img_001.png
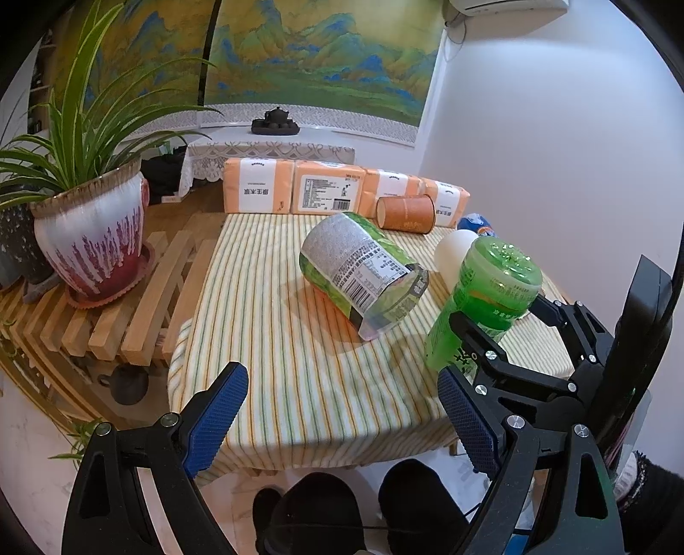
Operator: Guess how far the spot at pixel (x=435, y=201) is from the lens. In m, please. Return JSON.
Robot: {"answer_m": 0.451}
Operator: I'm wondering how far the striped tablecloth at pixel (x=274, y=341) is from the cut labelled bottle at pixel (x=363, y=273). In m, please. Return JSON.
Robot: {"answer_m": 0.096}
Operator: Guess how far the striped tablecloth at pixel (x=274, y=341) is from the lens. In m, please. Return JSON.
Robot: {"answer_m": 0.218}
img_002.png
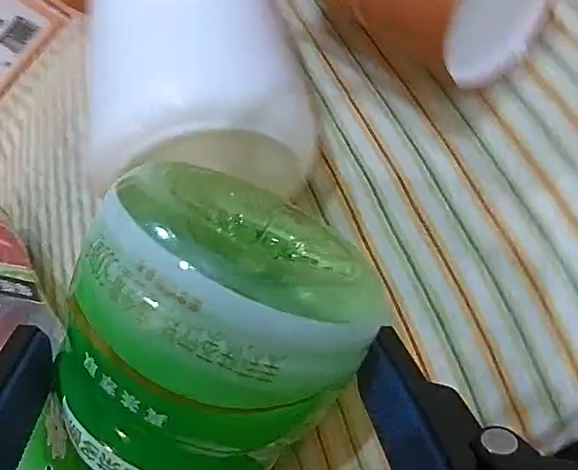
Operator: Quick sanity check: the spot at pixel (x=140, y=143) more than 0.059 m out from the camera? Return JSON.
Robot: {"answer": true}
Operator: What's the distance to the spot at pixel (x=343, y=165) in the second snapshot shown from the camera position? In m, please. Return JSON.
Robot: {"answer_m": 0.175}
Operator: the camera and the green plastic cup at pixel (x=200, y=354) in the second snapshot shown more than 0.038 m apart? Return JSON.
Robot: {"answer": true}
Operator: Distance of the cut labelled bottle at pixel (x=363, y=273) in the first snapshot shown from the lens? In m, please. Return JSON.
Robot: {"answer_m": 0.199}
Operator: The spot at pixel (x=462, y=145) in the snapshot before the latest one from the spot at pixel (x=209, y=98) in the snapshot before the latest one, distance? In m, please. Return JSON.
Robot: {"answer_m": 1.593}
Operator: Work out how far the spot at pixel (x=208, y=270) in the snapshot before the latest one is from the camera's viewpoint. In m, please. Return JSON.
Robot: {"answer_m": 0.274}
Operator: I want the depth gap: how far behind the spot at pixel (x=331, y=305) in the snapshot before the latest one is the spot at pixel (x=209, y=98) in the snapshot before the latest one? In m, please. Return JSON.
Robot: {"answer_m": 0.891}
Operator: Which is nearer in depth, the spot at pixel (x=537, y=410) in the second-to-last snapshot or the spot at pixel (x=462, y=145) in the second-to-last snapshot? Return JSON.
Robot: {"answer": "spot at pixel (x=537, y=410) in the second-to-last snapshot"}
